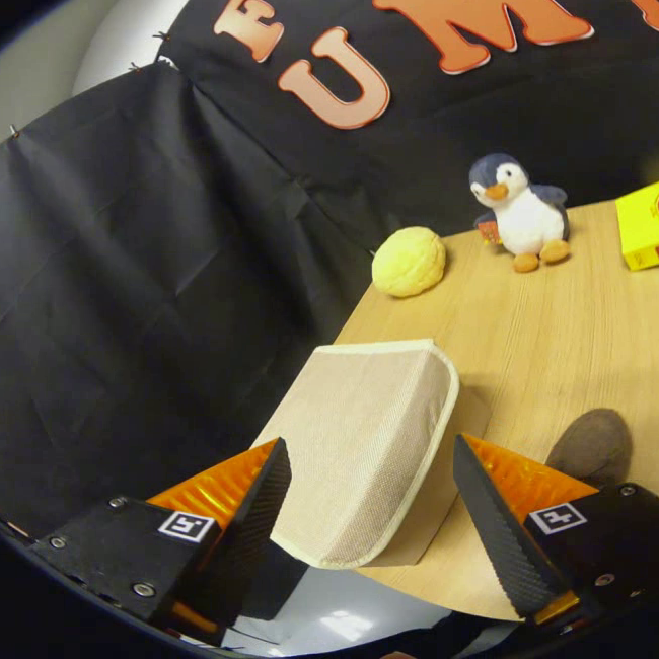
Sweeping sideways from the photo's centre, which direction gets you to the edge without ever passing the plush penguin, right or left?
Answer: left
Would a robot that believes the yellow bumpy ball is further left than the plush penguin in this view be mistaken?
Answer: no
